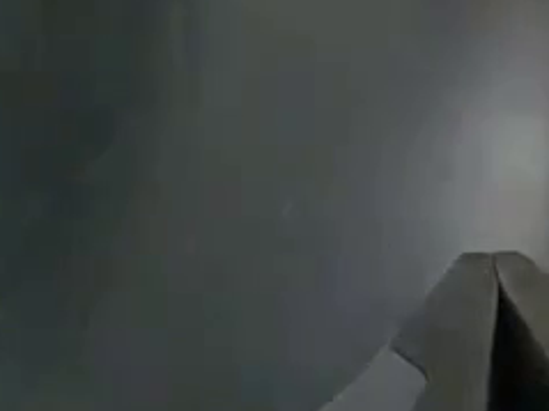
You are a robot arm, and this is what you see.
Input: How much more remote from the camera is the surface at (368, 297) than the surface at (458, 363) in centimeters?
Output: 4.9 centimeters
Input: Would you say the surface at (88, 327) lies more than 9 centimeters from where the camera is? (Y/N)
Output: Y
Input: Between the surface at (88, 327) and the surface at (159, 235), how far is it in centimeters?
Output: 1.8 centimeters
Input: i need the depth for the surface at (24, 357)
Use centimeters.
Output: 12.8 centimeters
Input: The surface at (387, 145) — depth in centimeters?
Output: 12.3 centimeters
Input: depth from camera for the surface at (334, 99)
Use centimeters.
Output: 12.7 centimeters
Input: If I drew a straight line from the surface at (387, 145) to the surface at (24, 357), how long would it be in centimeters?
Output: 6.6 centimeters
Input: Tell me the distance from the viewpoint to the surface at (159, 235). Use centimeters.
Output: 12.8 centimeters
